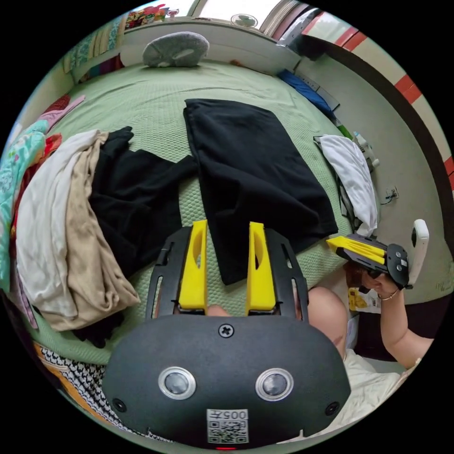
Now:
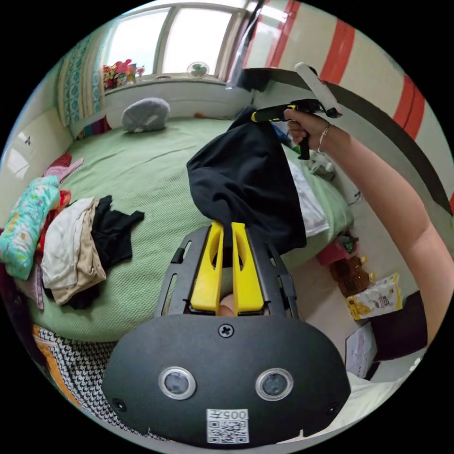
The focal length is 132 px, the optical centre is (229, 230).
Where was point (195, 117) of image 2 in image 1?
[230, 63]
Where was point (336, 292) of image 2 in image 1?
[343, 281]
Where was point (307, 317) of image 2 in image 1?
hidden
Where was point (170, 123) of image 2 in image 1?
[204, 63]
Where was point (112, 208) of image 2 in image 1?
[134, 147]
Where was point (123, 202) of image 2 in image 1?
[155, 139]
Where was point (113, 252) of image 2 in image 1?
[142, 239]
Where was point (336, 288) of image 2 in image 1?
[343, 277]
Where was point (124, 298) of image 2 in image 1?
hidden
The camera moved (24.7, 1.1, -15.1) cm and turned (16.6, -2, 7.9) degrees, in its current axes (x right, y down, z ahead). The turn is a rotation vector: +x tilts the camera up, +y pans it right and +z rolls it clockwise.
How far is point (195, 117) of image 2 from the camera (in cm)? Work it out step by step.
In image 1: (230, 63)
Lens distortion: too large to triangulate
Depth by eye: about 119.8 cm
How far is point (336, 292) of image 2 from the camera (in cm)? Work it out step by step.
In image 1: (343, 281)
Lens distortion: too large to triangulate
Depth by eye: about 93.6 cm
